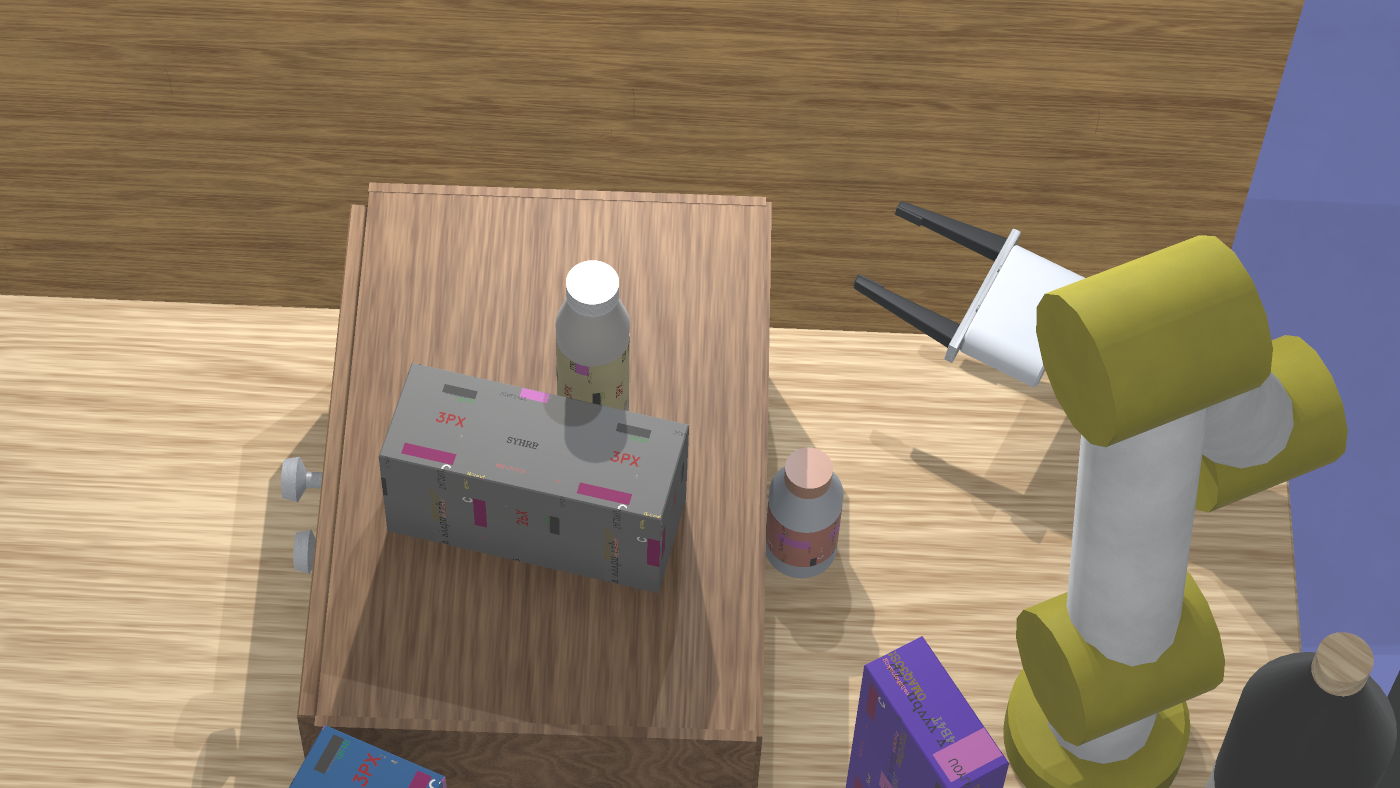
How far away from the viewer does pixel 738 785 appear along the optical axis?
181.7cm

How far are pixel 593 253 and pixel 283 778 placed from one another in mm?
378

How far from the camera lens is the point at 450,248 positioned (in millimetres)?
1942

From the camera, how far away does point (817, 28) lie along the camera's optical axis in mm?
2199

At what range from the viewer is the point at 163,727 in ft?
6.456

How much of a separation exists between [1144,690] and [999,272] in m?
0.316

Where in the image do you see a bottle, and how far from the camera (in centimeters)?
(593, 338), 178.5 centimeters

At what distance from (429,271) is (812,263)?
57.0cm

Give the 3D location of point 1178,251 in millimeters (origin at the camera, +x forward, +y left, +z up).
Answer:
(1651, -251, 75)

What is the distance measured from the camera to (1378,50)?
336.5cm

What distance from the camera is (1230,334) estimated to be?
1.628 m

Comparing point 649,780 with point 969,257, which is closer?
point 649,780

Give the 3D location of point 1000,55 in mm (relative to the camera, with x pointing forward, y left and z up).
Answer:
(2217, -212, 238)

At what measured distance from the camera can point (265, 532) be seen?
2.044 m

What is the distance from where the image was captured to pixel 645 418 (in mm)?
1779

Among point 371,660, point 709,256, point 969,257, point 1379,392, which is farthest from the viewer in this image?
point 1379,392

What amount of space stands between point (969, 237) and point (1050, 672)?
32.1cm

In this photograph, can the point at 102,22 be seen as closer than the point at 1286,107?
Yes
